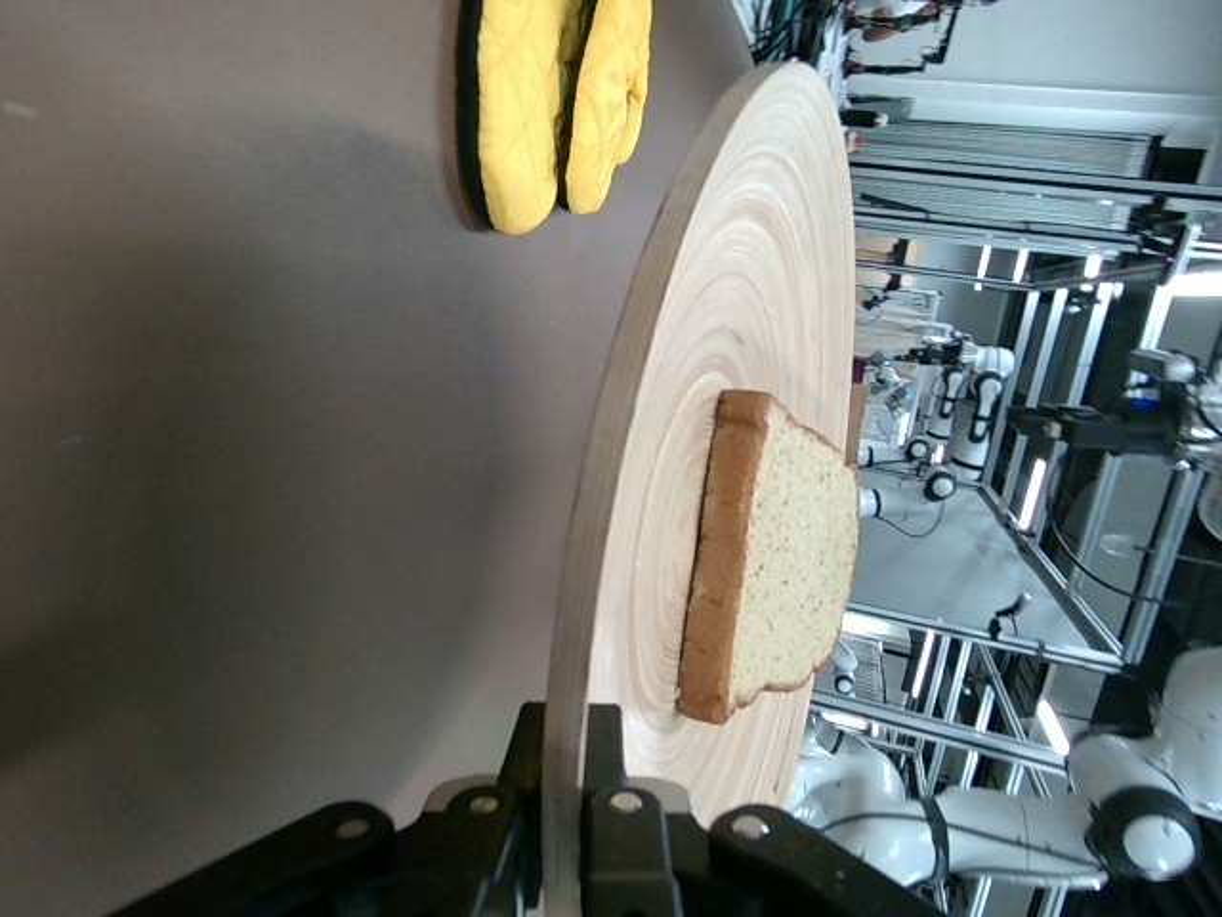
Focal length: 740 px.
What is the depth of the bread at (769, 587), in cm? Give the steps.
True span ≈ 9.2 cm
Opposite edges: (753, 701), (794, 422)
Span in the image = √((794 − 753)² + (701 − 422)²) = 282 px
Depth = focal length × true span / span in the image = 740 × 9.2 / 282 = 24.1 cm
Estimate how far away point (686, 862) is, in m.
0.109
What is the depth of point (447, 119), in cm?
31.8
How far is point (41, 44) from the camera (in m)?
0.163
